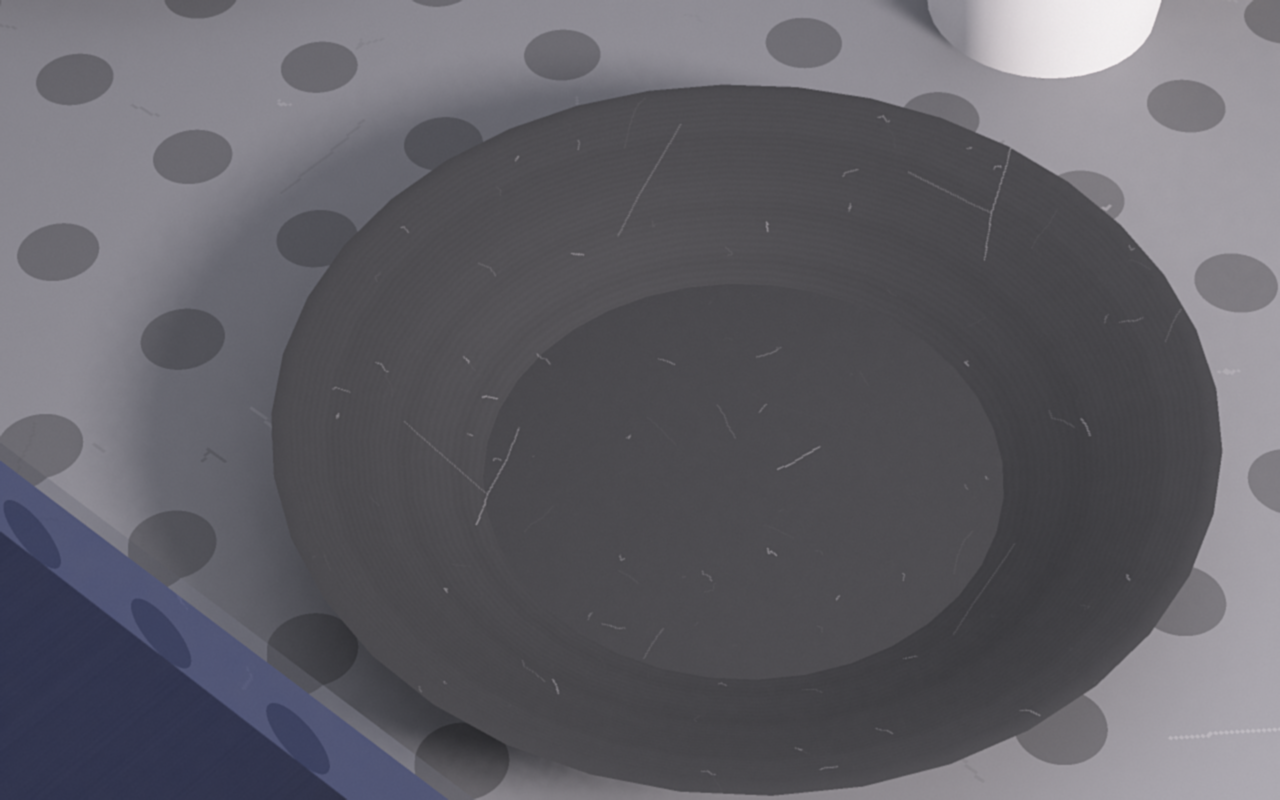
Estimate depth: the plate @ (746, 440). No need to be exact. 534mm
How far back from the lens is point (779, 395)? No need to be exact. 542mm
What depth does the camera see point (684, 335) at? No need to be exact. 552mm
How far is point (1181, 622) away from the plate @ (746, 440)? No need to be exact. 85mm
Which is more close to camera, point (53, 620) or point (612, 391)? point (612, 391)
In this image, which is closer: point (325, 581) or point (267, 79)? point (325, 581)
Depth to point (1181, 622), please. No need to be exact. 511mm
